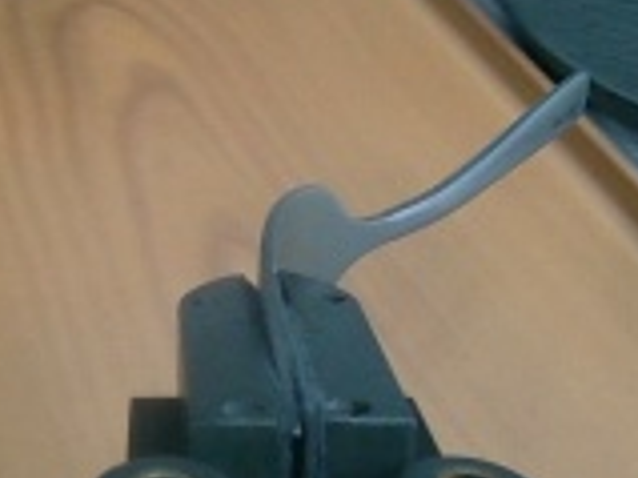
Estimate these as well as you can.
Comparing the point at 242,471 with the point at 427,383, the nearer to the camera is the point at 242,471.
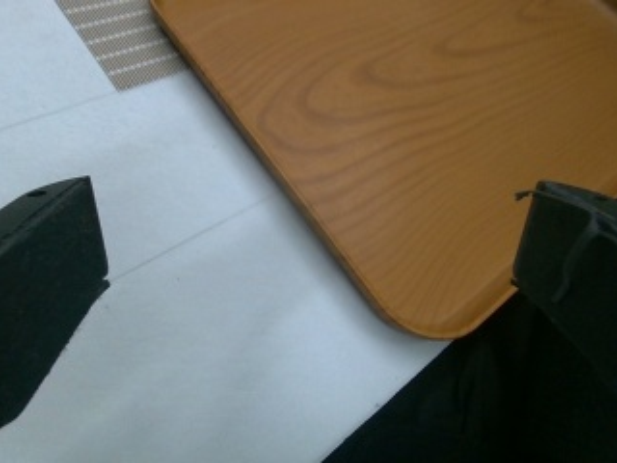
Comparing the point at 295,371 with the point at 438,301, the nearer to the camera is the point at 295,371.
